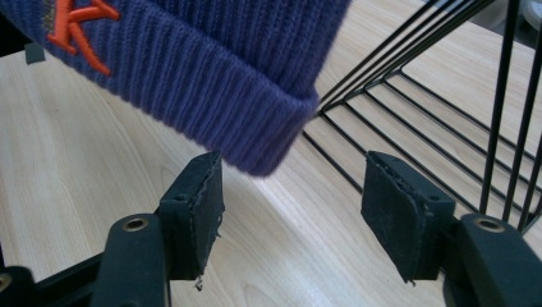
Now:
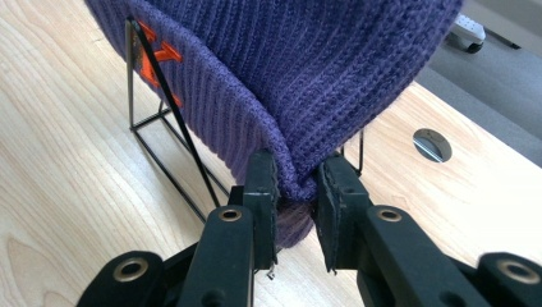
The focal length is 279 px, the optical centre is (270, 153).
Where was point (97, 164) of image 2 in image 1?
hidden
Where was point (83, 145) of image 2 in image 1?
hidden
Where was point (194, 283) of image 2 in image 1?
on the gripper
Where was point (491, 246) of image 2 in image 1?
out of view
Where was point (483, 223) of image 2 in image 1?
out of view
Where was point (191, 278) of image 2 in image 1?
on the gripper
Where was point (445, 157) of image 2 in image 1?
out of view
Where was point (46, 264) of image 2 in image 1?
[240, 255]
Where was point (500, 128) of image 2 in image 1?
out of view
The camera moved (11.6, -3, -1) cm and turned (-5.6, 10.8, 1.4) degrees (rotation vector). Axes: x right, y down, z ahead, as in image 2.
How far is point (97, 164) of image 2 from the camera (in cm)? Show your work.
In image 1: hidden, so can't triangulate
Depth by eye ≈ 26.5 cm
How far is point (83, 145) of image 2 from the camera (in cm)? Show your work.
In image 1: hidden, so can't triangulate
Depth by eye ≈ 27.4 cm
